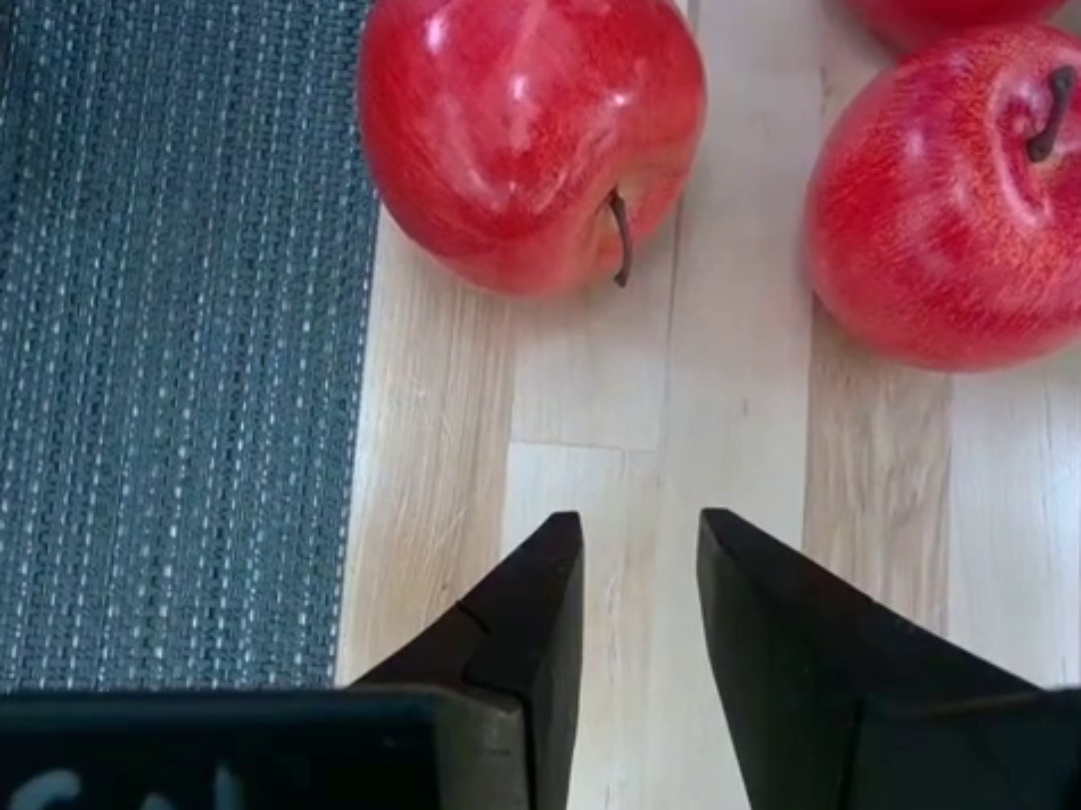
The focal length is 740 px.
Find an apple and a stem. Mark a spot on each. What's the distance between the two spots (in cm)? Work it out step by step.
Apple: at (531, 98), depth ≈ 15.1 cm
Stem: at (1061, 78), depth ≈ 15.2 cm
Offset in the image plane ≈ 11.0 cm
Depth offset = 15.2 - 15.1 = 0.1 cm
Total distance = √(offset in the image plane² + depth offset²) = √(11.0² + 0.1²) = 11.0 cm
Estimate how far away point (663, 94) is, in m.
0.159
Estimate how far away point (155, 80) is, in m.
0.206
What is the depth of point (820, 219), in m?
0.185
